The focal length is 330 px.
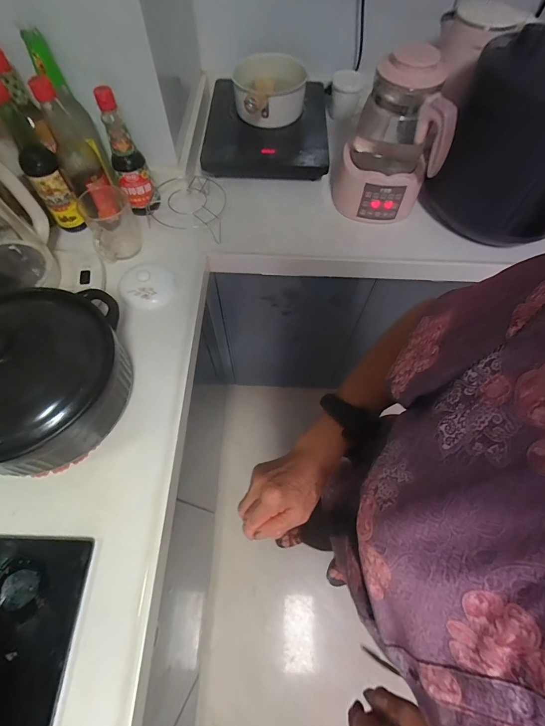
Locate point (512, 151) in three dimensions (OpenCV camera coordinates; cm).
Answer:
(38.4, -34.0, 53.5)

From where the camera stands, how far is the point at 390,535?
221 mm

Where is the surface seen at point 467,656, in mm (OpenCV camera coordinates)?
(113, 171, 194)

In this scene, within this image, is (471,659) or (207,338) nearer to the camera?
(471,659)

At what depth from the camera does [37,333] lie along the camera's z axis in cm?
43.8

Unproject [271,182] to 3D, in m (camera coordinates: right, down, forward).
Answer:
(-0.002, -0.409, 0.757)

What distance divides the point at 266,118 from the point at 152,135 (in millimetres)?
257

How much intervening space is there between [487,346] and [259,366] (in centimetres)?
98.9

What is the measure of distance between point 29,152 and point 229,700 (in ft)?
4.64

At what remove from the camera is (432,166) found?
1.896 feet

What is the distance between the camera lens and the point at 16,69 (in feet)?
1.84

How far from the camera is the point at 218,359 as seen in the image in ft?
3.72

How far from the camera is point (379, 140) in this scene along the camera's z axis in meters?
0.69

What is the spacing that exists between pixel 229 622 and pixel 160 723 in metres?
0.28

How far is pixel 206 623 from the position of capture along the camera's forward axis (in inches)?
40.50

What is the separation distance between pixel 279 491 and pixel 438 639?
0.17m

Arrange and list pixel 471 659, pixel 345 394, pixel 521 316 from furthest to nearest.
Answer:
pixel 345 394 → pixel 471 659 → pixel 521 316

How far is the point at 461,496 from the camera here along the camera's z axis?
182 mm

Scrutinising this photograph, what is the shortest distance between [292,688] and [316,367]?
3.168 feet

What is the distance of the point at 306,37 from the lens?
1028mm

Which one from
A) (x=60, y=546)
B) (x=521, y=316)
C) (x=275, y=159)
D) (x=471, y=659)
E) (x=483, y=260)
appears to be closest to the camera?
(x=521, y=316)

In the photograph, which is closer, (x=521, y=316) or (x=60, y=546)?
(x=521, y=316)

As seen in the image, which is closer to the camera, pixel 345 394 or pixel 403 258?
pixel 345 394
